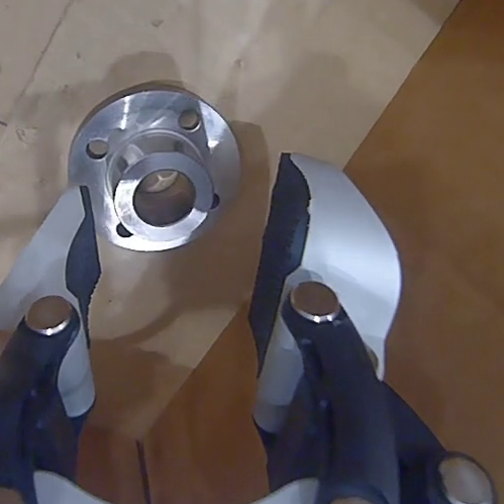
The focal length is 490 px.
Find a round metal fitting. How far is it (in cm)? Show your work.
Pixel: (158, 159)
Endpoints: (115, 96), (198, 236)
Apparent size = sqrt((198 - 115)^2 + (236 - 96)^2) = 163 px
Real size: about 5.5 cm
Depth = focal length * real size / apparent size = 490 * 5.5 / 163 = 16.5 cm
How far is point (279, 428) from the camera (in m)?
0.079
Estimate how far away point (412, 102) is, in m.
0.164
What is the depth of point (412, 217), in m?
0.148
